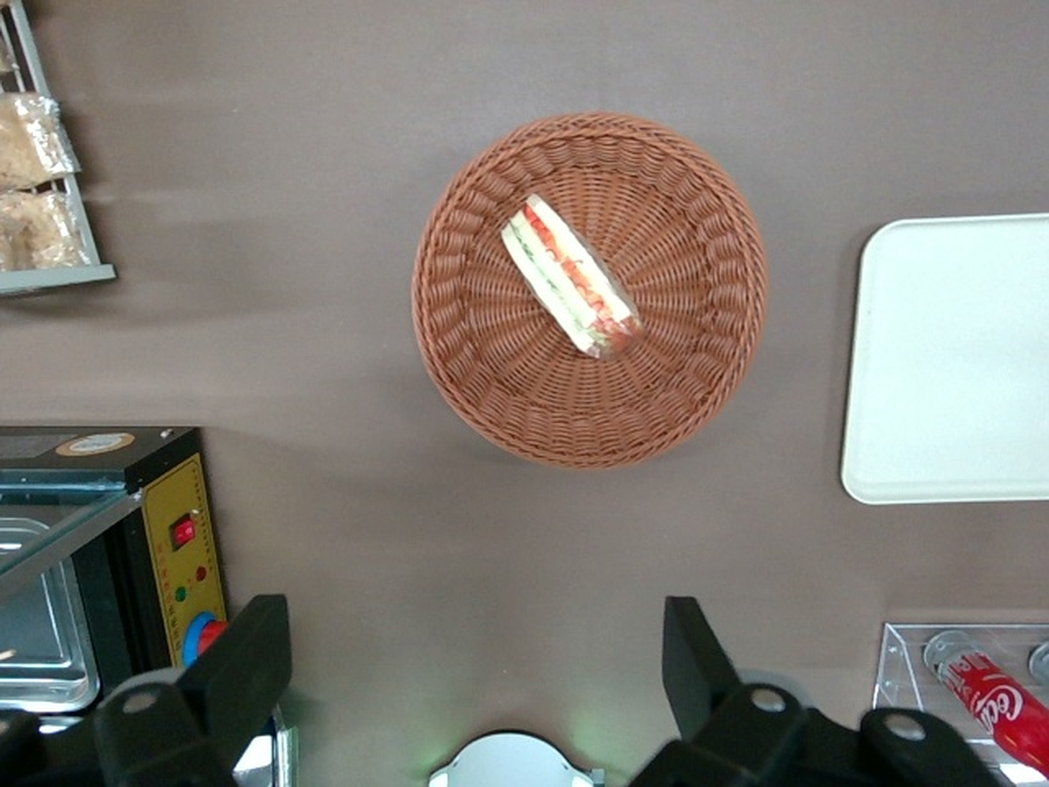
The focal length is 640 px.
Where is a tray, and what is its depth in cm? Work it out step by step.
Location: (961, 359)
Edge pixels: (944, 218), (944, 502)
Size in the image = 502 - 218 = 284 px
Physical size ~ 26.8 cm
Distance = focal length * physical size / size in the image = 640 * 26.8 / 284 = 60.4 cm
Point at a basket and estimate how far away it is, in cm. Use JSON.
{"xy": [476, 353], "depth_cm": 58.5}
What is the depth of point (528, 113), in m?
0.541
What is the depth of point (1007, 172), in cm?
53.6
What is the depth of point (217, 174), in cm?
56.7
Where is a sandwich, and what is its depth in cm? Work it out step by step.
Location: (569, 277)
Edge pixels: (538, 300), (592, 257)
Size in the image = sqrt((592 - 538)**2 + (300 - 257)**2) = 69 px
Physical size ~ 5.2 cm
Distance = focal length * physical size / size in the image = 640 * 5.2 / 69 = 48.2 cm
